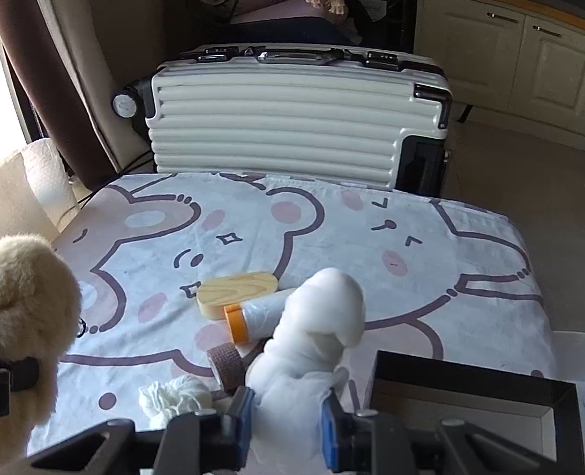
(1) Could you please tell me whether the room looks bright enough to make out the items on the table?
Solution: Yes, the lighting is bright enough to make out the items on the table clearly.
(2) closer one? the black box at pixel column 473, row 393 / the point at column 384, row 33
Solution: The black box at pixel column 473, row 393 sits closer.
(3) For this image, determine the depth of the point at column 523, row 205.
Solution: 927 mm, roughly.
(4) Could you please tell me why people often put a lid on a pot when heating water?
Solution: A lid keeps the heat in, so the water boils faster and uses less energy.
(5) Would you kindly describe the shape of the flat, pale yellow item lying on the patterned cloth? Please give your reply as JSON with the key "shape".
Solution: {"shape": "oval"}
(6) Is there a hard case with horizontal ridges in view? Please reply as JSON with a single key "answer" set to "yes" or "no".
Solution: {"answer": "yes"}
